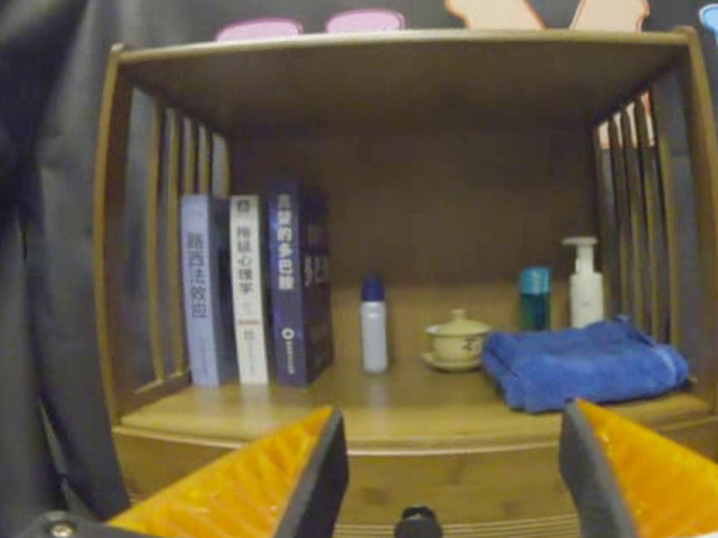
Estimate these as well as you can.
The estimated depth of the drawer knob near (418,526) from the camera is 40.3 cm.
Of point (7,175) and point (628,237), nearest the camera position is point (628,237).
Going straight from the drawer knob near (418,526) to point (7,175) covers 77.2 cm.
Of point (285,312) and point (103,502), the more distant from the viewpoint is point (103,502).
